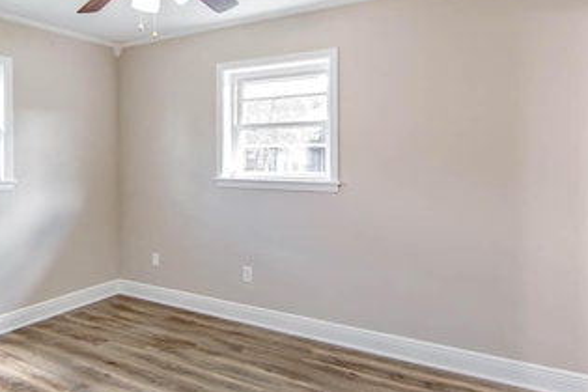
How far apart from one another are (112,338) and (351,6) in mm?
2890

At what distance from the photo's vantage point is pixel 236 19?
12.1 feet

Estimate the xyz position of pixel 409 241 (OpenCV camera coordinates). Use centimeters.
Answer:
(69, 28, 341)

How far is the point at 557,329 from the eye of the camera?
313 centimetres

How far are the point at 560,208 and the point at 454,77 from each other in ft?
3.02

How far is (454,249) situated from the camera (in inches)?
130

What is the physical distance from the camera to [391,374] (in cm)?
322

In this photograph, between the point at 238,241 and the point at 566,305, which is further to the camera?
the point at 238,241

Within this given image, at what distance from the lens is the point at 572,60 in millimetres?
2980

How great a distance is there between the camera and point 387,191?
3439 mm

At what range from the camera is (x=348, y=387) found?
118 inches

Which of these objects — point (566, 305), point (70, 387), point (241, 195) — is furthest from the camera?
point (241, 195)

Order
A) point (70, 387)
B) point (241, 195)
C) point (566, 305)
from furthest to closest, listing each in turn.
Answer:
point (241, 195) > point (566, 305) > point (70, 387)

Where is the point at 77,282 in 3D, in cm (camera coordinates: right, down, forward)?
(-191, 76, 398)

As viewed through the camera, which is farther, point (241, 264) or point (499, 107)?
point (241, 264)

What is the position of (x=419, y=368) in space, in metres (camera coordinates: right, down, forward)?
(0.71, 1.05, 3.35)

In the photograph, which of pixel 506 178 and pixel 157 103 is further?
pixel 157 103

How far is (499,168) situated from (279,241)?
1.51m

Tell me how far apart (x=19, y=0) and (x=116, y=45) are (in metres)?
1.32

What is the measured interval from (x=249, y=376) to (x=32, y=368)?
1.35 metres

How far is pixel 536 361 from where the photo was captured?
3.18 meters

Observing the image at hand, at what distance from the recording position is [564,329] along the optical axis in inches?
123

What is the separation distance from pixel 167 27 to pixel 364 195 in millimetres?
2043
